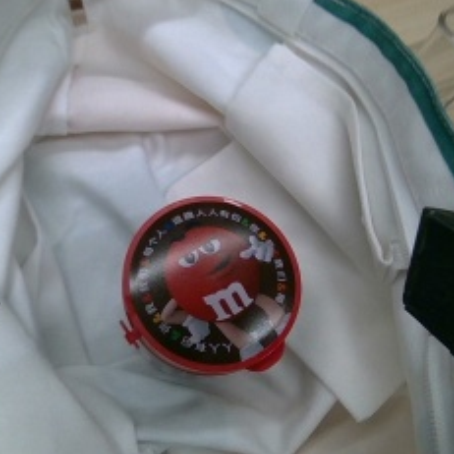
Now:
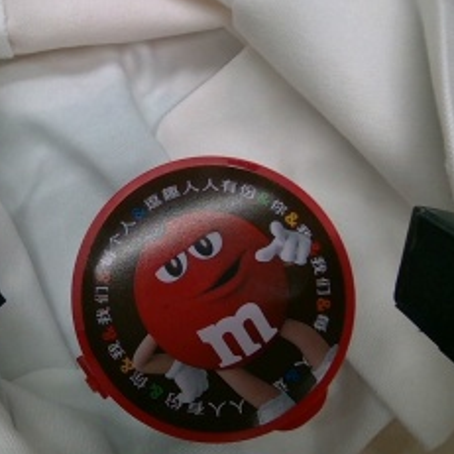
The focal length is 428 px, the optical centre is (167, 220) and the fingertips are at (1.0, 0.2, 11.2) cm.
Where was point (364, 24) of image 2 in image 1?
[311, 131]
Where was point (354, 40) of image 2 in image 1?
[305, 140]
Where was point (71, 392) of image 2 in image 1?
[93, 381]
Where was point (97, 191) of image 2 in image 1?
[117, 235]
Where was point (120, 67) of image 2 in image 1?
[142, 148]
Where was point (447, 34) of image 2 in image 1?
[361, 140]
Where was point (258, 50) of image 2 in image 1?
[241, 142]
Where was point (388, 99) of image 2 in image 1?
[327, 179]
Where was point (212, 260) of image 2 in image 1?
[213, 255]
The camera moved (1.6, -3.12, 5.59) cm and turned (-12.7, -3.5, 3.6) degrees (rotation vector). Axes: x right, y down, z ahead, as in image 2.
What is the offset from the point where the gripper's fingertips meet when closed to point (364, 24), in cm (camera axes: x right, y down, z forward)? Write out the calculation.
In image 1: (311, 131)
Lens distortion: small
With the camera's turn undone = (311, 131) rotated by (12.7, 3.5, -3.6) degrees = (344, 11)
Shift in x = 344 − 364 = -20 px
Pixels from centre = 344 − 167 = 177 px
Depth = (focal length × move right − pixels from centre × move ahead) / shift = (428 × 1.6 − 177 × 5.59) / (-20) = (684.8 − 989.43) / (-20) = -304.63 / (-20) = 15.2 cm
Right of the camera = (x − centre x) × depth / focal length = (364 − 167) × 15.2 / 428 = 7.0 cm
Down from the camera = (y − centre y) × depth / focal length = (24 − 220) × 15.2 / 428 = -7.0 cm
Offset = (right, down, depth) − fingertips = (7.0, -7.0, 15.2) − (1.0, 0.2, 11.2) = (6.0, -7.2, 4.0) cm
Between the fingers? no
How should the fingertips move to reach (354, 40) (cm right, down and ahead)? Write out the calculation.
In image 1: (305, 140)
Lens distortion: small, but the shift is too small to rely on once the turn is undone
Depth by eye ≈ 14.3 cm
Right of the camera = (x − centre x) × depth / focal length = (354 − 167) × 14.3 / 428 = 6.2 cm
Down from the camera = (y − centre y) × depth / focal length = (40 − 220) × 14.3 / 428 = -6.0 cm
Offset = (right, down, depth) − fingertips = (6.2, -6.0, 14.3) − (1.0, 0.2, 11.2) = (5.2, -6.2, 3.1) cm
Between the fingers? no
